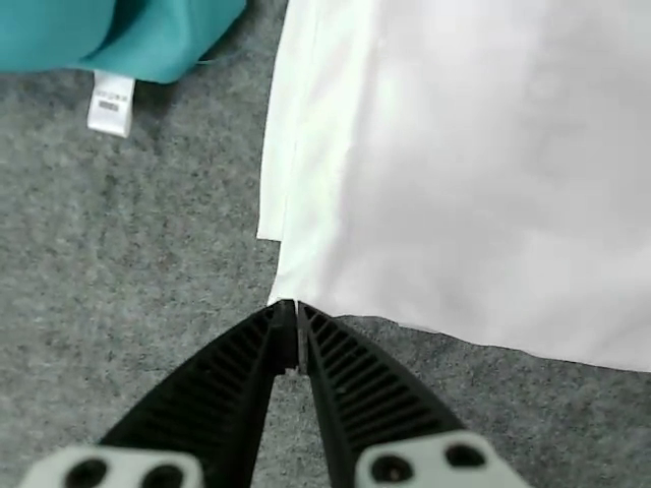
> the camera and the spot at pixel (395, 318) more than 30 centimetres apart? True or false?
false
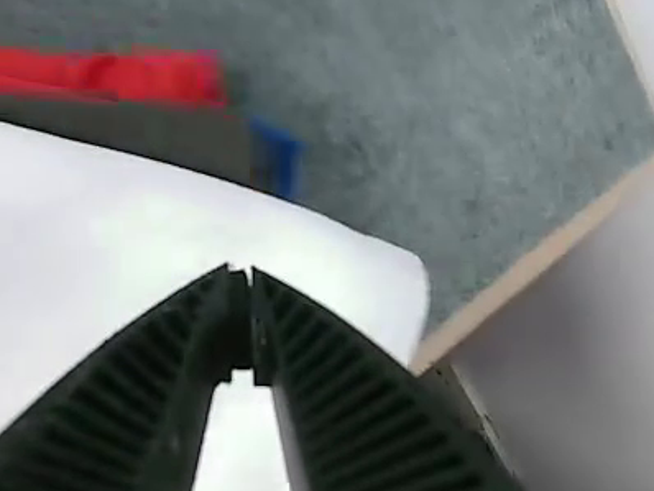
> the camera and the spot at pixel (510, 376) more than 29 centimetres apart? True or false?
true
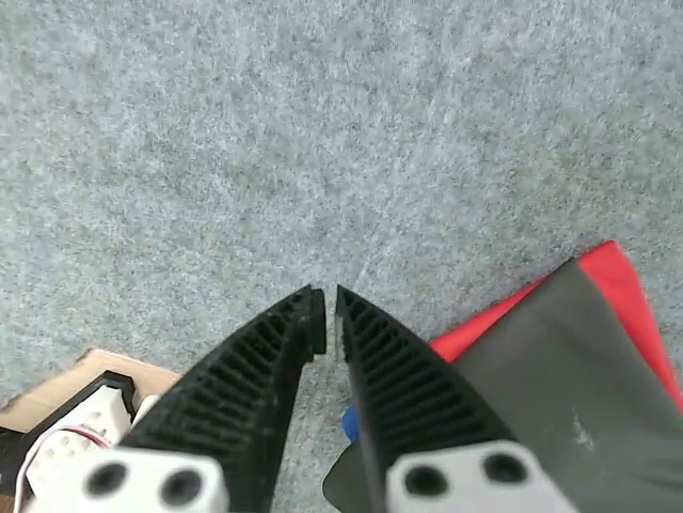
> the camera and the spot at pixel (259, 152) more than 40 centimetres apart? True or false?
false
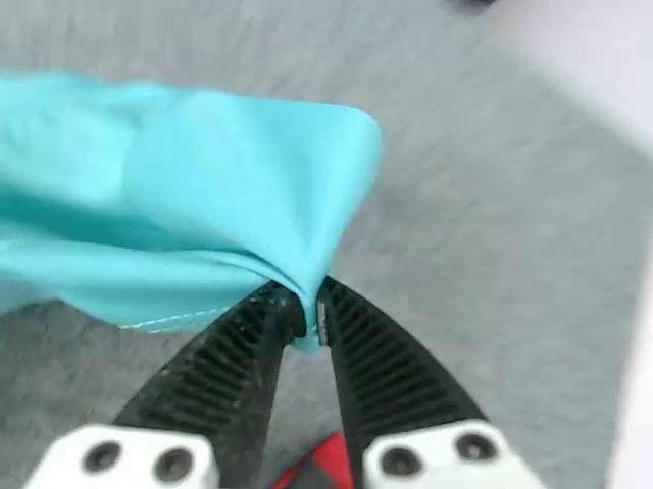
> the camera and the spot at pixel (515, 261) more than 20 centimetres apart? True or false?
true
